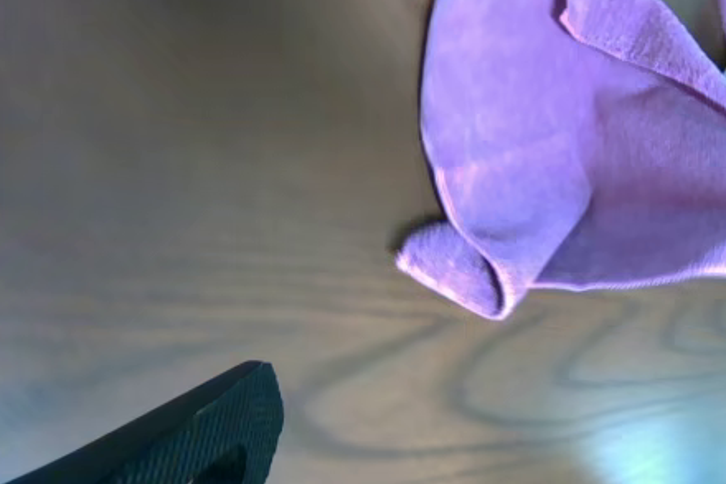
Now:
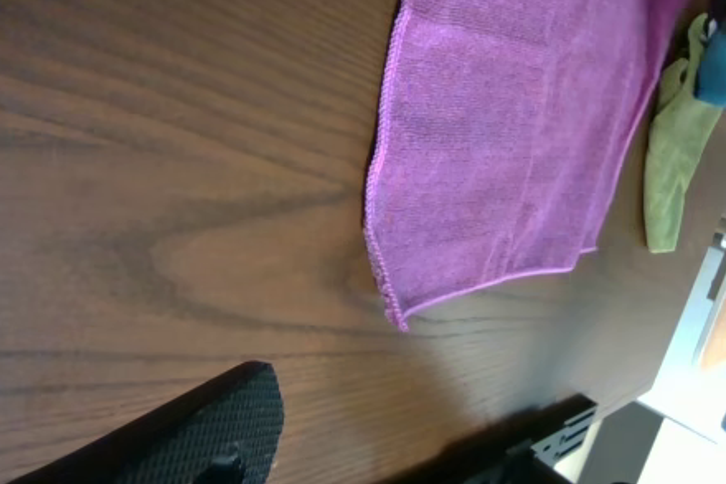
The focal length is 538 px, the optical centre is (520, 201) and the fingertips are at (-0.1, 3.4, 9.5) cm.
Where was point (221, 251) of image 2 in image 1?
[354, 396]
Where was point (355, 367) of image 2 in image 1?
[500, 481]
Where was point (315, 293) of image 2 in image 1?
[440, 416]
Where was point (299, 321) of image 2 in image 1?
[434, 445]
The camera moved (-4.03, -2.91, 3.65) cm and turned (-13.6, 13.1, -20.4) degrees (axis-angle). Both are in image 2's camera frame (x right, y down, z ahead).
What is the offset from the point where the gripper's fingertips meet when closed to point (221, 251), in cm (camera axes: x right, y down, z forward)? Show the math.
Same point in image 1: (354, 396)
Lens distortion: small
With the camera's turn undone = (354, 396) rotated by (13.6, -13.1, 20.4) degrees = (178, 181)
Disparity in y = 181 - 251 = -70 px
Pixels from centre = 181 - 201 = -20 px
Depth = (focal length * move down - pixels from centre * move ahead) / disparity = (538 * (-2.91) - (-20) * 3.65) / (-70) = (-1565.58 - (-73)) / (-70) = -1492.58 / (-70) = 21.3 cm
Right of the camera = (x - centre x) * depth / focal length = (221 - 520) * 21.3 / 538 = -11.8 cm
Down from the camera = (y - centre y) * depth / focal length = (251 - 201) * 21.3 / 538 = 2.0 cm
Offset = (right, down, depth) - fingertips = (-11.8, 2.0, 21.3) - (-0.1, 3.4, 9.5) = (-11.7, -1.4, 11.8) cm
If I closed now, would that point be between the fingertips? no
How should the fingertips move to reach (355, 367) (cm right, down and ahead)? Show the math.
Same point in image 1: (500, 481)
Lens distortion: small
With the camera's turn undone = (500, 481) rotated by (13.6, -13.1, 20.4) degrees = (310, 302)
Disparity in y = 302 - 367 = -65 px
Pixels from centre = 302 - 201 = 101 px
Depth = (focal length * move down - pixels from centre * move ahead) / disparity = (538 * (-2.91) - 101 * 3.65) / (-65) = (-1565.58 - 368.65) / (-65) = -1934.23 / (-65) = 29.8 cm
Right of the camera = (x - centre x) * depth / focal length = (355 - 520) * 29.8 / 538 = -9.1 cm
Down from the camera = (y - centre y) * depth / focal length = (367 - 201) * 29.8 / 538 = 9.2 cm
Offset = (right, down, depth) - fingertips = (-9.1, 9.2, 29.8) - (-0.1, 3.4, 9.5) = (-9.0, 5.8, 20.3) cm
If I closed now, would that point be between the fingertips? no
